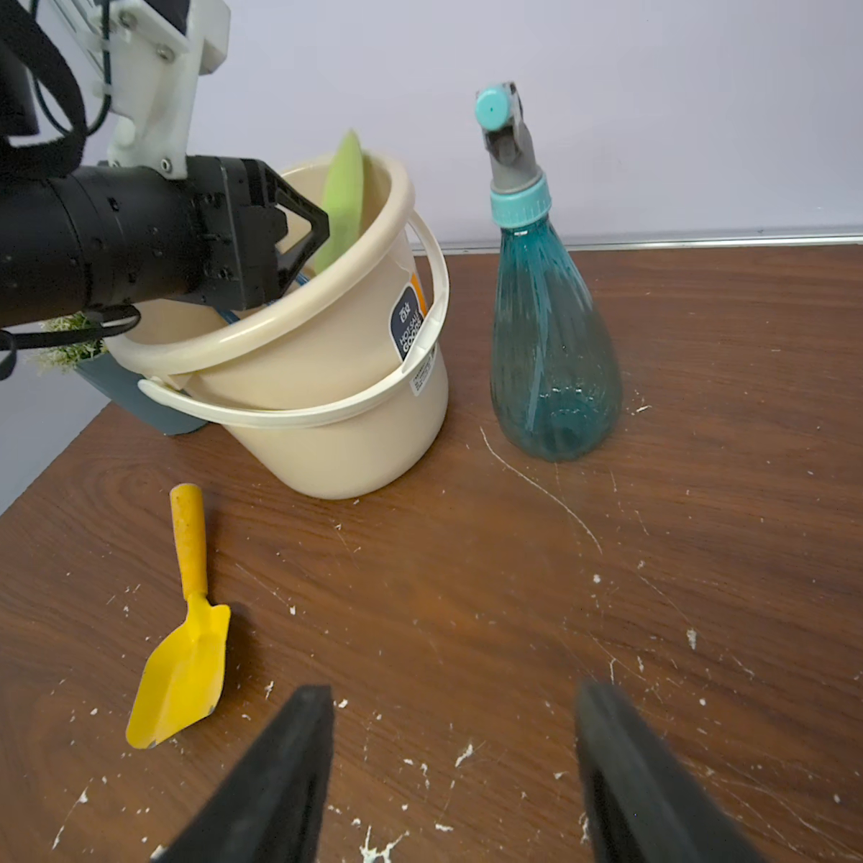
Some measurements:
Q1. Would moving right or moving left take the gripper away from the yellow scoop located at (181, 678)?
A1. Right.

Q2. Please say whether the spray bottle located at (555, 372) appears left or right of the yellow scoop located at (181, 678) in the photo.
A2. Right.

